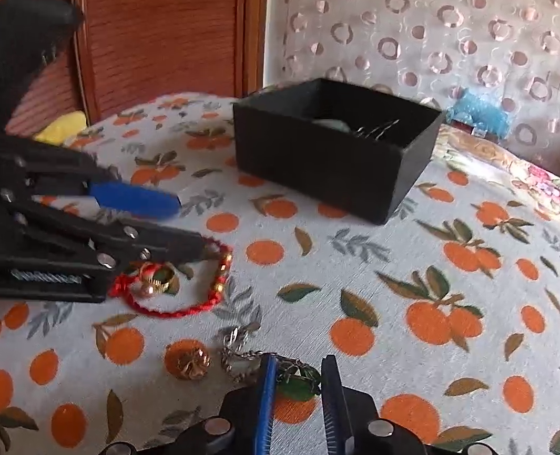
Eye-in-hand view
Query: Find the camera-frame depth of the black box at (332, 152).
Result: around 7.8 inches
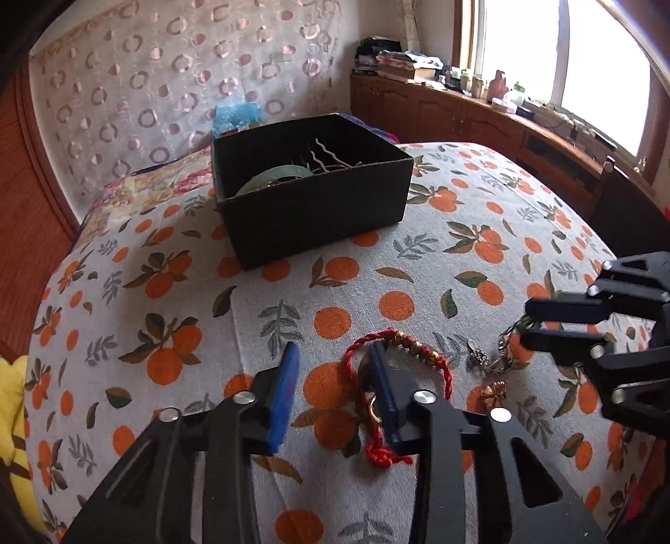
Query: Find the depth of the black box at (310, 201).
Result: around 5.7 inches
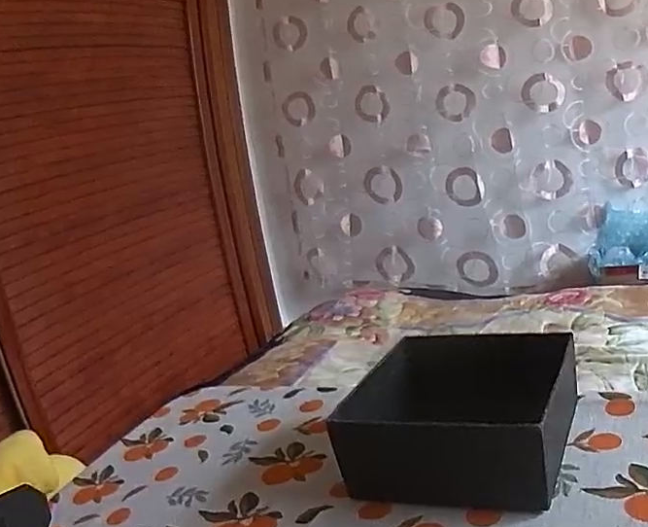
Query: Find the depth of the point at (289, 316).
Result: around 105.4 inches
